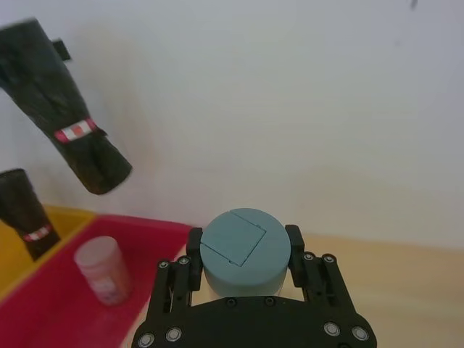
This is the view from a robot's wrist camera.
[INFO] the pink jar length estimate (mm): 89
[INFO] the pink jar observed depth (mm): 338
